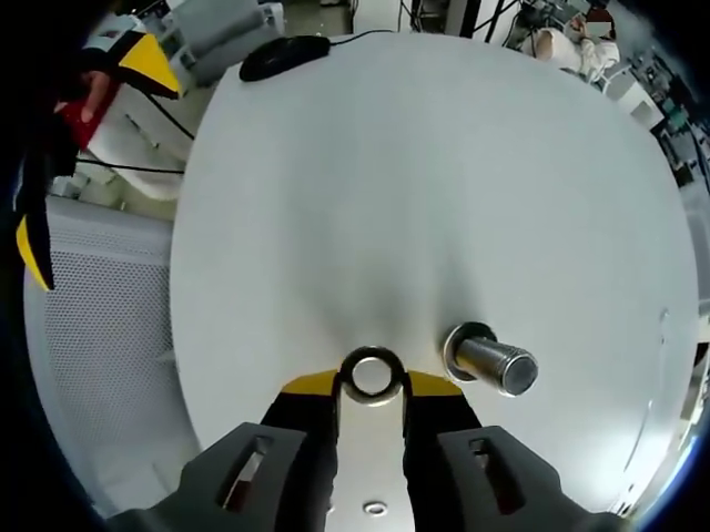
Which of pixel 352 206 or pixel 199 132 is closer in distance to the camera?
pixel 352 206

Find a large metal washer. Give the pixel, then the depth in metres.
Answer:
(347, 377), 0.112 metres

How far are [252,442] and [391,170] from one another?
0.17 meters

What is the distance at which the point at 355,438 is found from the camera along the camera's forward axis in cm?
12.6

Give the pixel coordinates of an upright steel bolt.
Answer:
(494,366)

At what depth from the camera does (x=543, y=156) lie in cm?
15.0

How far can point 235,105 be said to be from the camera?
17.9 centimetres

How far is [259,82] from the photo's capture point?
0.18 metres

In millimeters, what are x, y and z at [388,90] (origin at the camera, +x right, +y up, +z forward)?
(23, 165, 167)

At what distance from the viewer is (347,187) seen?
0.500 ft

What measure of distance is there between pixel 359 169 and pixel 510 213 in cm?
11.4

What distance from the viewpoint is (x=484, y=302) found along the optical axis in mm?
135

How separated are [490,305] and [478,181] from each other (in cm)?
8.9

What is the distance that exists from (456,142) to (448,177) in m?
0.04

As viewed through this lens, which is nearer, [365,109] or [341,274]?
[341,274]

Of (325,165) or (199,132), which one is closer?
(325,165)

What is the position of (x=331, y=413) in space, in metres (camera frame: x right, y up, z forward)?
(-0.011, -0.049, 0.069)

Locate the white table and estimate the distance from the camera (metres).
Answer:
(366,198), 0.150 metres

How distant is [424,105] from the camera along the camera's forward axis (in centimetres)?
16.2

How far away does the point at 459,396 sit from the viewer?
78 mm
